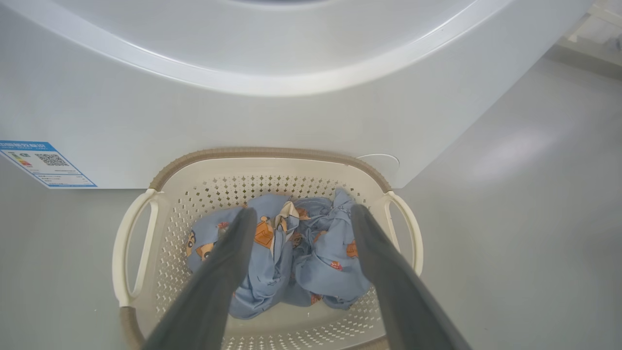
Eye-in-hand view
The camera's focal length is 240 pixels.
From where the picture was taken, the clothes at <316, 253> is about 0.306 m away.
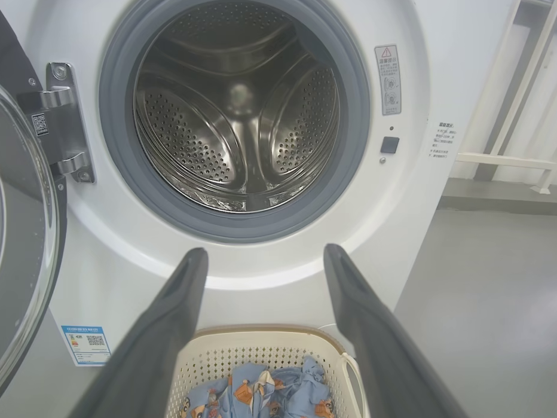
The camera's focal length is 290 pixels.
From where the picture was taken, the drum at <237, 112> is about 0.708 m away.
